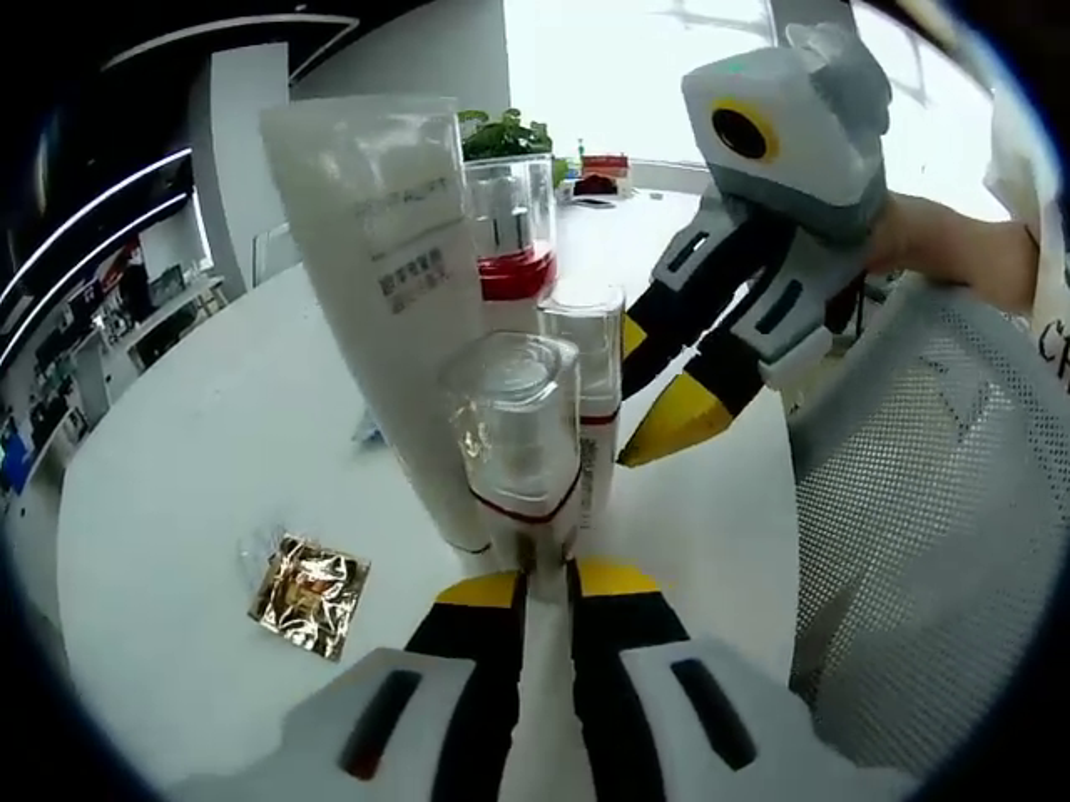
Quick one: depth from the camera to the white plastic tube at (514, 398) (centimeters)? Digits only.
6.9
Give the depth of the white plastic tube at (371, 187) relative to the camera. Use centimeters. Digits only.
5.7
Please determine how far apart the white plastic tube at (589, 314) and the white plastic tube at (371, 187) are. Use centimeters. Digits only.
6.6
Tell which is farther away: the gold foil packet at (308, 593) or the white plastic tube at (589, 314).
gold foil packet
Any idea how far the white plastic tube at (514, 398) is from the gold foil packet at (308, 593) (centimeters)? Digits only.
17.5
